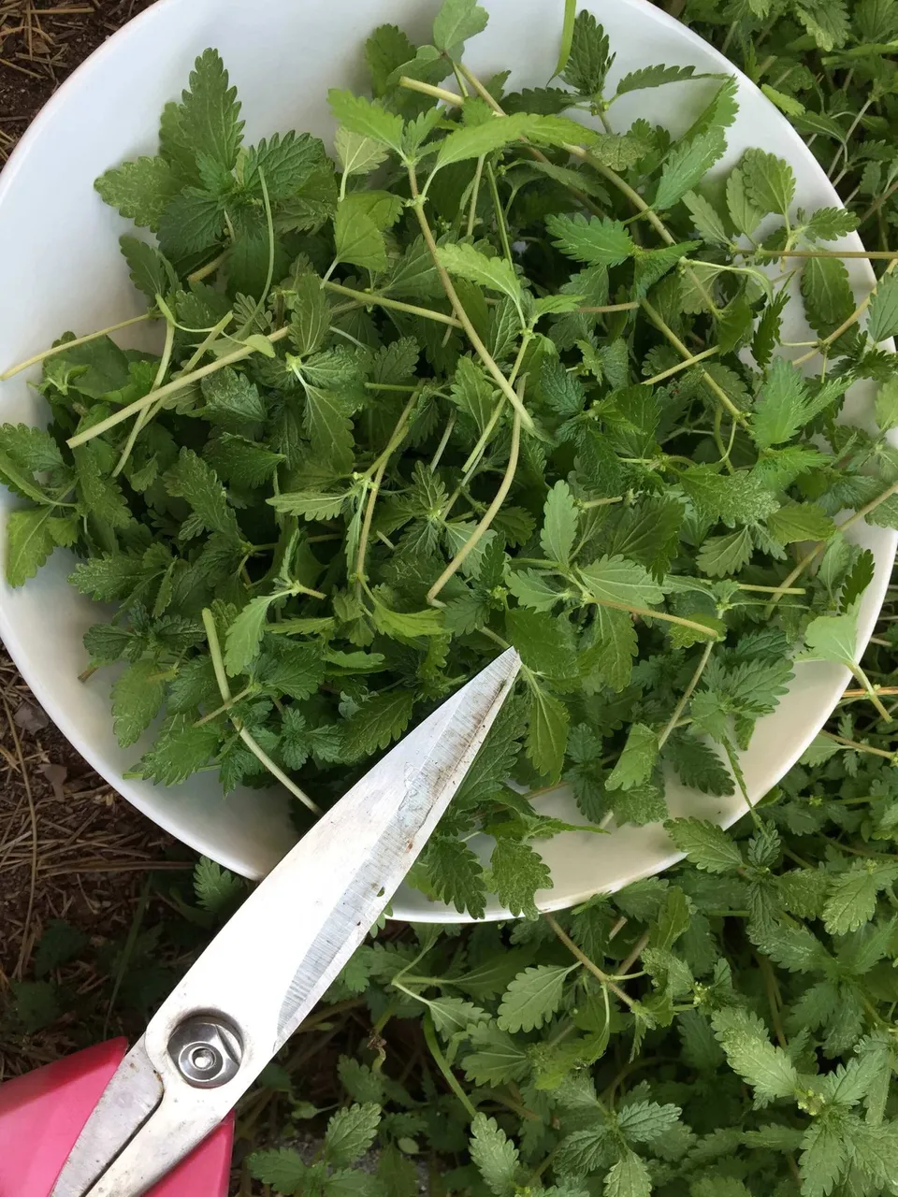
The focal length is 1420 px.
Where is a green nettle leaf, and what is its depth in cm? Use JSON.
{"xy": [755, 1056], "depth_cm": 38.0}
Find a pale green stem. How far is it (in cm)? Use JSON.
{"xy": [461, 310], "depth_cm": 32.7}
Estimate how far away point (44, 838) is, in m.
0.456
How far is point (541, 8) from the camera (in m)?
0.366
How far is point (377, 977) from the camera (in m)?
0.443
